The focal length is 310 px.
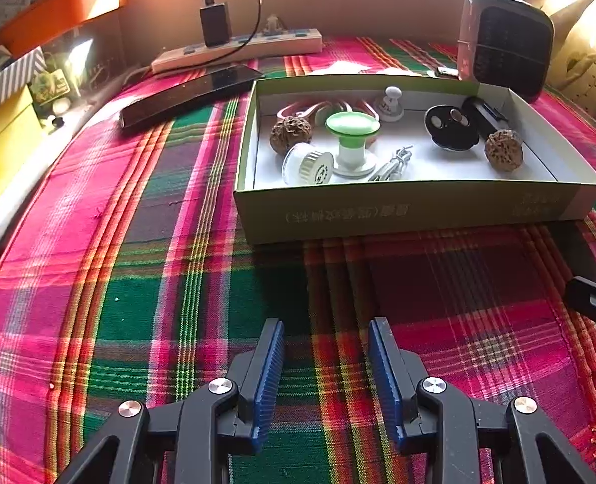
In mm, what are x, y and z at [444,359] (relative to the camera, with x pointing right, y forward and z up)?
(61, 113, -50)

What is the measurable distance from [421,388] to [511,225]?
139mm

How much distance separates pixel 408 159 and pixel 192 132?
7.07 inches

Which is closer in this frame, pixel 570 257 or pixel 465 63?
pixel 570 257

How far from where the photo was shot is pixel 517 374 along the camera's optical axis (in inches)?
4.03

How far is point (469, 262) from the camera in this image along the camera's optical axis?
0.143m

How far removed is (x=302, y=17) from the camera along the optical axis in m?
0.463

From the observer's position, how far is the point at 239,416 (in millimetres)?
72

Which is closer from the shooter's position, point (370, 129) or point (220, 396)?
point (220, 396)

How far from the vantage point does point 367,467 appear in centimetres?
8.9

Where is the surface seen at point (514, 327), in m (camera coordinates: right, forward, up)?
(0.103, 0.117, -0.041)

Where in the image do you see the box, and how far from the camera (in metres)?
(405, 208), 0.143 metres

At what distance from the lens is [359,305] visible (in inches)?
5.26

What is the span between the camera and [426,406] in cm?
6.9

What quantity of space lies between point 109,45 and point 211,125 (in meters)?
0.415

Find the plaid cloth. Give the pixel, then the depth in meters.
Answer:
(126, 308), 0.141 meters

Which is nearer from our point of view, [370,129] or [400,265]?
[400,265]

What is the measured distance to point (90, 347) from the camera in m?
0.127

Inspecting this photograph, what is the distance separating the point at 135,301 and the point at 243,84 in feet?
0.798
